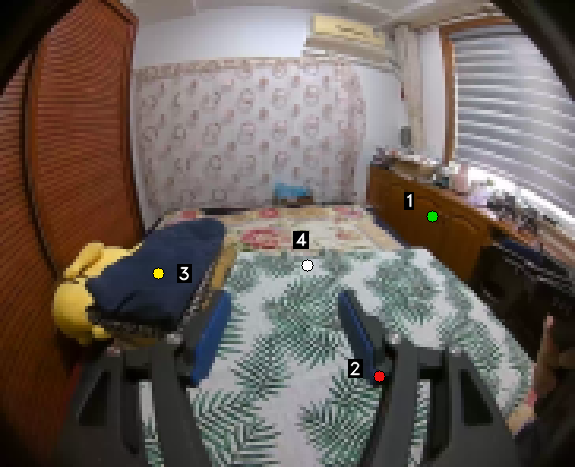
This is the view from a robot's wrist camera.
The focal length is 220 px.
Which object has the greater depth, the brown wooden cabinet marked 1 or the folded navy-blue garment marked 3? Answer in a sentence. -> Of the brown wooden cabinet marked 1 and the folded navy-blue garment marked 3, the more distant from the viewpoint is the brown wooden cabinet.
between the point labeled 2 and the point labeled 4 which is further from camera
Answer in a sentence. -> When the point labeled 2 and the point labeled 4 are compared by camera distance, the farther is the point labeled 4.
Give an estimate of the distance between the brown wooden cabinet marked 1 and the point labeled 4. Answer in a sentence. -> The vector from the brown wooden cabinet marked 1 to the point labeled 4 has a length of 143.7 centimeters.
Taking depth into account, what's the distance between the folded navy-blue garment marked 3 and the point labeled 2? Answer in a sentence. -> The folded navy-blue garment marked 3 and the point labeled 2 are 32.1 centimeters apart.
